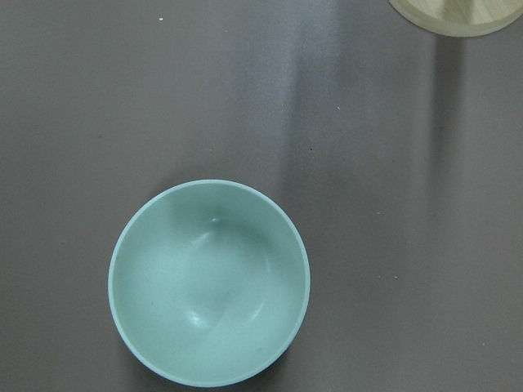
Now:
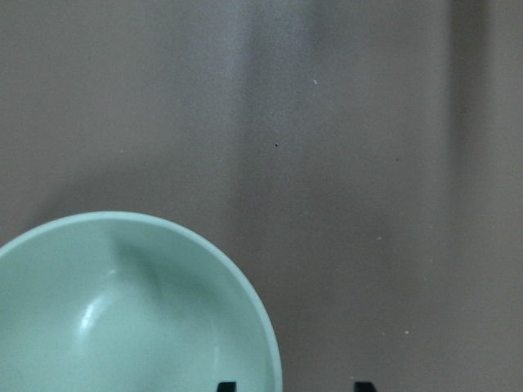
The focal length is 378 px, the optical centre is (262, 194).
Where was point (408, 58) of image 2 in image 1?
[403, 93]
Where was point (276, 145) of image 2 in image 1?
[311, 149]
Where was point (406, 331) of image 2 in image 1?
[395, 276]
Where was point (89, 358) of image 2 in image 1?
[187, 278]
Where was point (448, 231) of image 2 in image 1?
[427, 211]
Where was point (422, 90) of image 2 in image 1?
[413, 115]
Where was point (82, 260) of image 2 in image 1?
[190, 212]
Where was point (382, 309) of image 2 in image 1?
[379, 261]
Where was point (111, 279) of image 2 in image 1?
[203, 229]
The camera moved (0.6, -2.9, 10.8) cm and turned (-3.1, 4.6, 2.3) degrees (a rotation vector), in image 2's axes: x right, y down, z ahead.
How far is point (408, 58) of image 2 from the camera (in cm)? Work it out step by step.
Match in image 1: (403, 93)
Lens distortion: small
With the camera's turn undone = (403, 93) rotated by (3.1, -4.6, -2.3) degrees = (367, 69)
Disparity in x = 367 − 408 = -41 px
Pixels from centre = 367 − 262 = 105 px
Depth = (focal length × move right − pixels from centre × move ahead) ÷ disparity = (378 × 0.6 − 105 × 10.8) ÷ (-41) = (226.8 − 1134) ÷ (-41) = -907.2 ÷ (-41) = 22.1 cm
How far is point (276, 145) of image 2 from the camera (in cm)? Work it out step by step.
Match in image 1: (311, 149)
Lens distortion: small
With the camera's turn undone = (311, 149) rotated by (3.1, -4.6, -2.3) degrees = (278, 127)
Disparity in y = 127 − 145 = -18 px
Pixels from centre = 127 − 194 = -67 px
Depth = (focal length × move down − pixels from centre × move ahead) ÷ disparity = (378 × (-2.9) − (-67) × 10.8) ÷ (-18) = (-1096.2 − (-723.6)) ÷ (-18) = -372.6 ÷ (-18) = 20.7 cm
